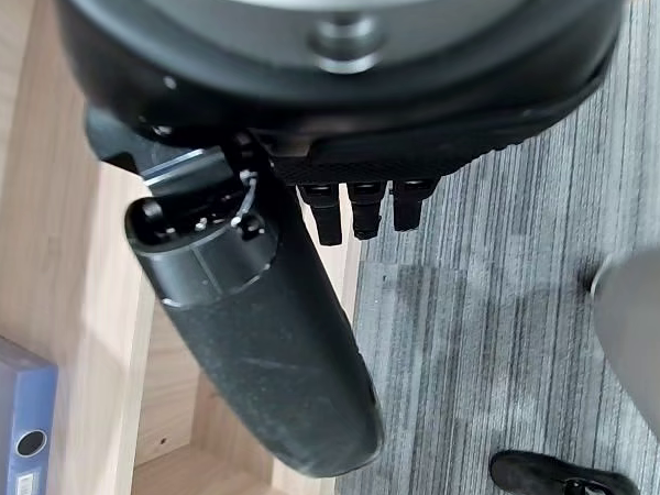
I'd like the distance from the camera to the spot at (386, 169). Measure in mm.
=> 77 millimeters or so.
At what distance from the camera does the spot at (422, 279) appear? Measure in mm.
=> Looks like 650 millimeters.
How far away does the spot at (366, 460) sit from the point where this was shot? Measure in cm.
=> 10.5 centimeters from the camera.
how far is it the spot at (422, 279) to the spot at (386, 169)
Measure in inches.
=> 23.8 inches
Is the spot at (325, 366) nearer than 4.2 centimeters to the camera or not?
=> No.
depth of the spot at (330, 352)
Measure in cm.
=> Approximately 8.7 centimeters.
